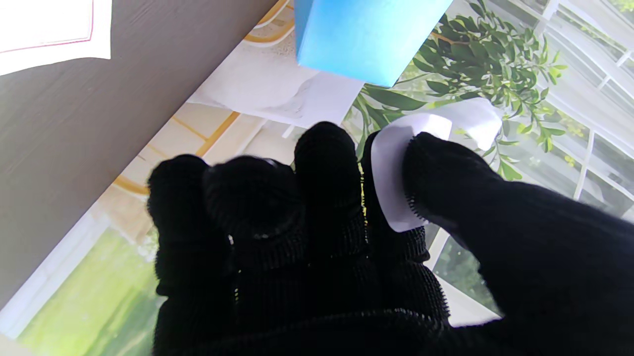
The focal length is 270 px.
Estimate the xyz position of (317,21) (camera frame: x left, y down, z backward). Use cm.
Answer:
(0.3, -6.8, -11.9)

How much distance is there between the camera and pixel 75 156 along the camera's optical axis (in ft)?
0.901

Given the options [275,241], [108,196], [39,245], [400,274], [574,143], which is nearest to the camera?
[275,241]

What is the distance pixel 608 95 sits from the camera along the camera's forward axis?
49.9 centimetres

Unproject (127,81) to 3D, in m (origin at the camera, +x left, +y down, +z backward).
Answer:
(0.200, -0.096, -0.274)

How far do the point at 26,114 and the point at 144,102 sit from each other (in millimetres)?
131

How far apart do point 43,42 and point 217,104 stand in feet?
0.794

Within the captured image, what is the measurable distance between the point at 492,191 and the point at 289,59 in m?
0.446

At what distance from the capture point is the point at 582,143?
1.521 ft

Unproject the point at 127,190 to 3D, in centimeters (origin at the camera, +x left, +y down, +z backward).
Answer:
(26.7, 2.0, -36.6)

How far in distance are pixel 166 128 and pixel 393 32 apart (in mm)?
375

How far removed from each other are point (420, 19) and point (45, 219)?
40.6 centimetres

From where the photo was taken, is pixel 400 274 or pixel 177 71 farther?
pixel 177 71

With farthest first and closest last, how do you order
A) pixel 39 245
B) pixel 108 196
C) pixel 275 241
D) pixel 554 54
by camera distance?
1. pixel 554 54
2. pixel 108 196
3. pixel 39 245
4. pixel 275 241

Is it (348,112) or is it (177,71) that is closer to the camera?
(177,71)

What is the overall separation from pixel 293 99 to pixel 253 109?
0.064 m

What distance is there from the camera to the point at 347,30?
122 millimetres

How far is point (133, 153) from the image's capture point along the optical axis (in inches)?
14.74

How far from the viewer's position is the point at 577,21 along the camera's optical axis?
21.87 inches

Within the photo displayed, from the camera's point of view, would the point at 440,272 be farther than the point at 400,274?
Yes

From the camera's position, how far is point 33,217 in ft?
0.901

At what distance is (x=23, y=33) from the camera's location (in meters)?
0.160

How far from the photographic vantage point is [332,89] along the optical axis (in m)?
0.439
